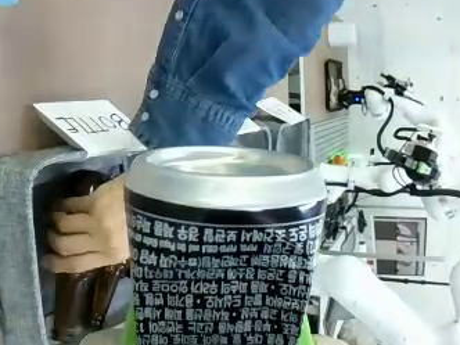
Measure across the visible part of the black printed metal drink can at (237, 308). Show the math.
True span ≈ 3.9 cm
Edges: (135, 308), (305, 308)
Span in the image = 305 − 135 = 170 px
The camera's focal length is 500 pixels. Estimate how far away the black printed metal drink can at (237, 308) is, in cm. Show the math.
Distance = focal length × true span ÷ span in the image = 500 × 3.9 ÷ 170 = 11.5 cm
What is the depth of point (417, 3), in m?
3.271
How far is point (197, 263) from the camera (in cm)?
10.6
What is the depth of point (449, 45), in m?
3.232
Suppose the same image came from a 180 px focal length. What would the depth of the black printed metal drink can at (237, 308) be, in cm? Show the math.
Distance = focal length × true span ÷ span in the image = 180 × 3.9 ÷ 170 = 4.1 cm
